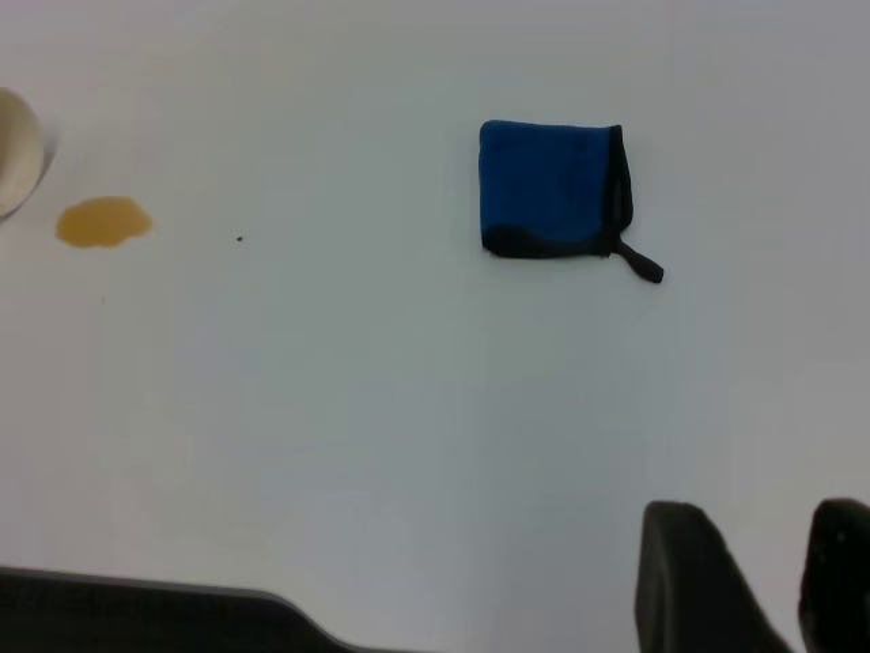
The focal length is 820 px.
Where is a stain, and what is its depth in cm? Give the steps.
Location: (101, 221)
Opposite edges: (57, 222), (151, 222)
Span in the image = 151 - 57 = 94 px
Actual span: about 6.6 cm
Distance = focal length * actual span / span in the image = 820 * 6.6 / 94 = 57.6 cm
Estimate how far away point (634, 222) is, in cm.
60.1
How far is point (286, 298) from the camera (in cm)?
56.3
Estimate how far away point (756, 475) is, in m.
0.500
